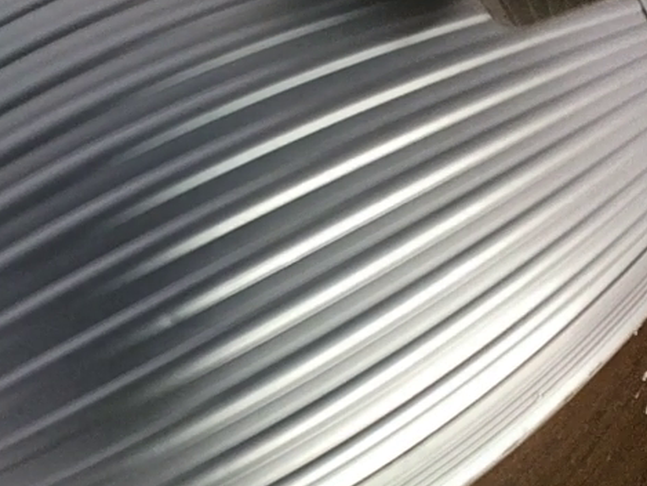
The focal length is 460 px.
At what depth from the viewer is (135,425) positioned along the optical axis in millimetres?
40

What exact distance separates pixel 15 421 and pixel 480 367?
0.048 m

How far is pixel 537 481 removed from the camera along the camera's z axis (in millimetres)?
119

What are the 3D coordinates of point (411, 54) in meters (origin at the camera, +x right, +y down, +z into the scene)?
(0.009, -0.020, 0.046)

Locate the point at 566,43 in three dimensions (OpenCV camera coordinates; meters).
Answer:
(0.033, -0.027, 0.053)

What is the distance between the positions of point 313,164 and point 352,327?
0.052 ft

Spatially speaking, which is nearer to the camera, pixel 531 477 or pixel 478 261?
pixel 478 261

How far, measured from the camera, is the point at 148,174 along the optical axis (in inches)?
1.64

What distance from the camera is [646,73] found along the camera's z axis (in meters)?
0.058

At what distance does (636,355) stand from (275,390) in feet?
0.487

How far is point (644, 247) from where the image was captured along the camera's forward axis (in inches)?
2.11

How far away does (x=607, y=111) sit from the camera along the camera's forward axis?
0.054m

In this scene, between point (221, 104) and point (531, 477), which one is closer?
point (221, 104)

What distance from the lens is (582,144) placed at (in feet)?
0.170

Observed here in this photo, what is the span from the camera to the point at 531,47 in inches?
2.00

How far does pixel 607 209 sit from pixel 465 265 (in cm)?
2.4

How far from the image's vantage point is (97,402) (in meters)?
0.039

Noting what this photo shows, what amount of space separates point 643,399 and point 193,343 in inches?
6.49

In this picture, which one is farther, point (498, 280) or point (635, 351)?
point (635, 351)

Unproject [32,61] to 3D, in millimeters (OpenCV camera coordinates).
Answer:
(-30, -19, 39)
